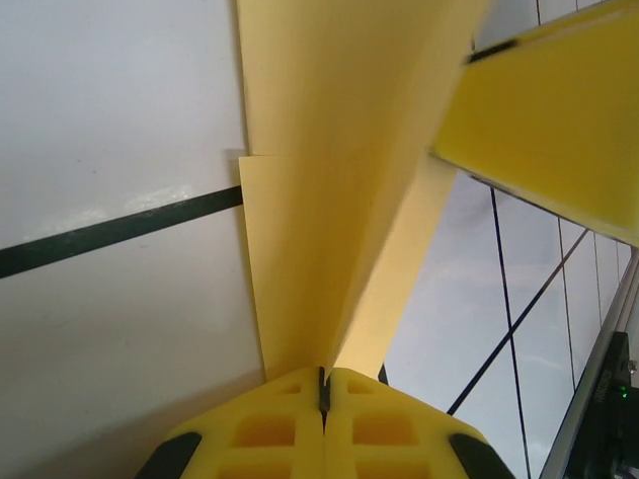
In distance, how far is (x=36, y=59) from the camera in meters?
0.060

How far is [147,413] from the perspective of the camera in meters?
0.071

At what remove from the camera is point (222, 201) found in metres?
0.082

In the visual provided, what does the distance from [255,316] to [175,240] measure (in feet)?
0.081

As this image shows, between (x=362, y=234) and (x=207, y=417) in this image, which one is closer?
(x=207, y=417)

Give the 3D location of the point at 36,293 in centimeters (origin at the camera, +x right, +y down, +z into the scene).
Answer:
(-4.2, 0.8, 5.9)

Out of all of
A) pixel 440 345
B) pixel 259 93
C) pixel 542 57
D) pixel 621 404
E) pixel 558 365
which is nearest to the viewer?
pixel 542 57

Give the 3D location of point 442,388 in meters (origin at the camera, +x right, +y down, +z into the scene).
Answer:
(0.045, 0.055, 0.146)

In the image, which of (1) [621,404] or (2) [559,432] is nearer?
(2) [559,432]

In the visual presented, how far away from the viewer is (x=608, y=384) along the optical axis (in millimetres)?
331

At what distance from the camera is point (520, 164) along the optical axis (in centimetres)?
6.7

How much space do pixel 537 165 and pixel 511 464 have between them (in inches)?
7.40

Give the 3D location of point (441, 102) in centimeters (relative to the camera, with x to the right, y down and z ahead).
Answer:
(2.3, -2.6, 7.6)

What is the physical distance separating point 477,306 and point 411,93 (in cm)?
10.5

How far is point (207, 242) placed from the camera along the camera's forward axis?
8.0 cm

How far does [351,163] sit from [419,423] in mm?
59

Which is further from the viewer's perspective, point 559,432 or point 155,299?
point 559,432

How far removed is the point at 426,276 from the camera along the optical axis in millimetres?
139

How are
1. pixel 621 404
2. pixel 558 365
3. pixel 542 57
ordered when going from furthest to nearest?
1. pixel 621 404
2. pixel 558 365
3. pixel 542 57

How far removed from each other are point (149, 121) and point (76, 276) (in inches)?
1.17

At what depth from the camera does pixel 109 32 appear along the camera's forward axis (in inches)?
2.64

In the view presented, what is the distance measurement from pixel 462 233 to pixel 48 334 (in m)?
0.140

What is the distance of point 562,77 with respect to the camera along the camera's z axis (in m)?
0.061
